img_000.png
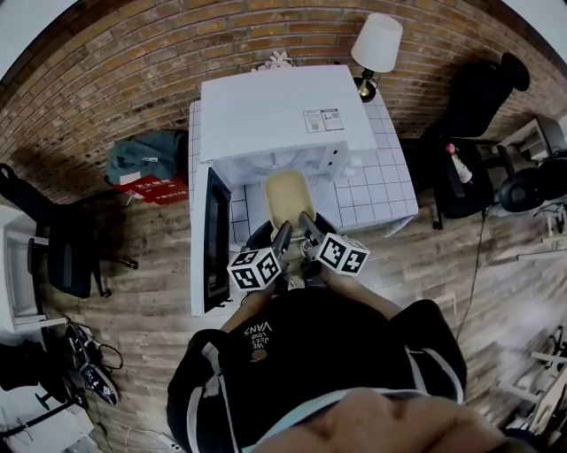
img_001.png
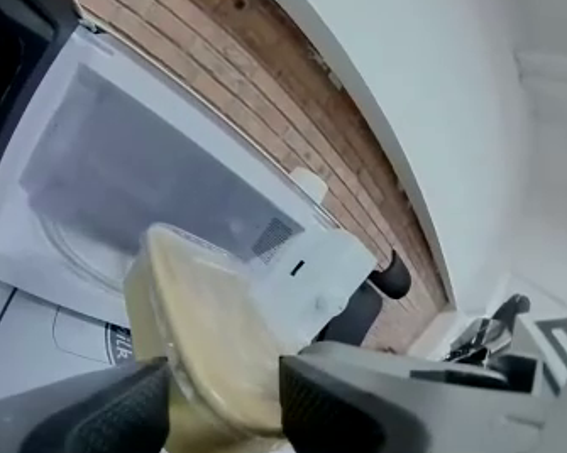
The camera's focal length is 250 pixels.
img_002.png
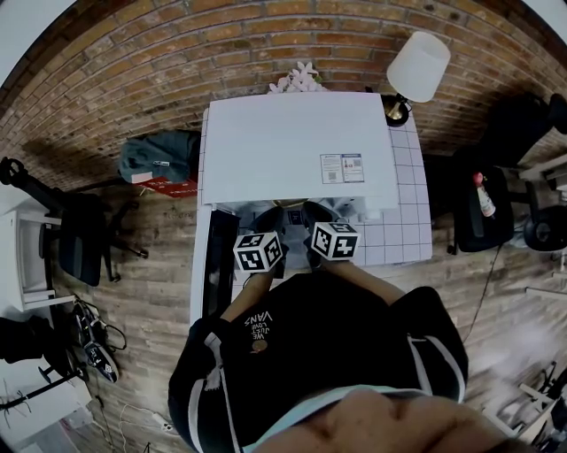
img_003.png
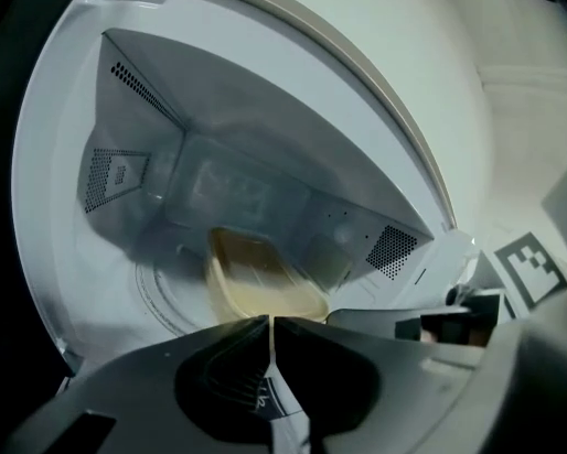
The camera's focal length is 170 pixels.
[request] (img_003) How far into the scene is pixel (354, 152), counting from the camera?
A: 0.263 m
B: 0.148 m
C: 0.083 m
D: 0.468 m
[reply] C
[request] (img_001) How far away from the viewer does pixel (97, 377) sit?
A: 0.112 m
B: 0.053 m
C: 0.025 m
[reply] B
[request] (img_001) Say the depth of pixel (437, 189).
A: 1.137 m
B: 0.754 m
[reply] A
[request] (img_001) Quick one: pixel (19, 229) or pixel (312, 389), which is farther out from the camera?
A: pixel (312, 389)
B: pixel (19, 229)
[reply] B
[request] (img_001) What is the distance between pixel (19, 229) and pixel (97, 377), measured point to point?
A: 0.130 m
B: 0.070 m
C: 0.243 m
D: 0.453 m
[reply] C
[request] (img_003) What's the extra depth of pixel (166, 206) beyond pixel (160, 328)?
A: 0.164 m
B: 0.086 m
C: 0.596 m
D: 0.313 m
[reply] A
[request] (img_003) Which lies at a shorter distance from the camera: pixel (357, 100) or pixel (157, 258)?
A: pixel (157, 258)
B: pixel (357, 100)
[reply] B
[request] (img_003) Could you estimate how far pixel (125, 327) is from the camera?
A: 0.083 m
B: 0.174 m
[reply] A
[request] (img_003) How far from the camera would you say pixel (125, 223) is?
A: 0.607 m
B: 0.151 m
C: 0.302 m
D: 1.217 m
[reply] B
